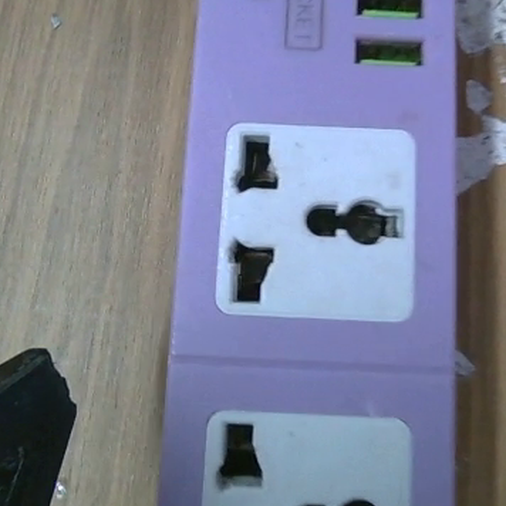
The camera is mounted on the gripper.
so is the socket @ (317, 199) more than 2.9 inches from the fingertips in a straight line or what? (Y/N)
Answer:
N
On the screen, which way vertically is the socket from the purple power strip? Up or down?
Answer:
Up
